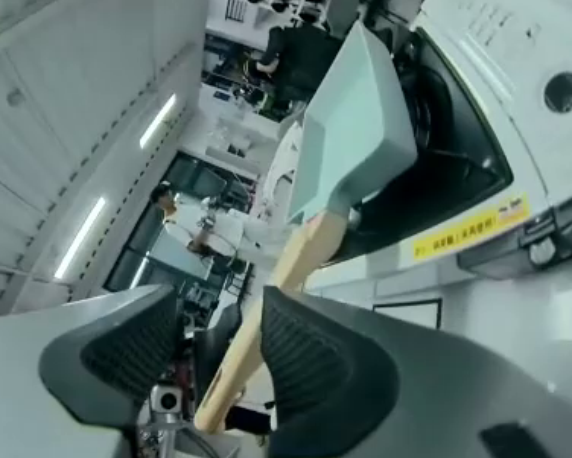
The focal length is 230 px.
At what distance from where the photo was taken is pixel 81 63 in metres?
1.19

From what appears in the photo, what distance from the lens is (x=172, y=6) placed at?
1.86 metres

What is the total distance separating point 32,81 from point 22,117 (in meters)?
0.33

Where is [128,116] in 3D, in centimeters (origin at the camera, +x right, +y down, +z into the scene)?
(-204.0, -144.5, 228.6)

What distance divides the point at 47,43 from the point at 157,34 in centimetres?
167.5

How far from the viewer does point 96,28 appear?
3.597 feet

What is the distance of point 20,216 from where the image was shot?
1349mm

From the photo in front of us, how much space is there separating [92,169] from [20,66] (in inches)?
60.30

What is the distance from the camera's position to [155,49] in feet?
6.95

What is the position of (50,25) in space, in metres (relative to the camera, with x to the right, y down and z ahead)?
(-1.702, -1.491, 0.672)

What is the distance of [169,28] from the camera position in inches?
82.71

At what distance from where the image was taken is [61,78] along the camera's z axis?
108.3 cm

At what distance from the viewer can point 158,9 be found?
1679 millimetres

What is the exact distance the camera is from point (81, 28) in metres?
0.95

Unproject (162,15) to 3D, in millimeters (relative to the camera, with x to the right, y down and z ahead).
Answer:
(-1422, -2672, 1798)
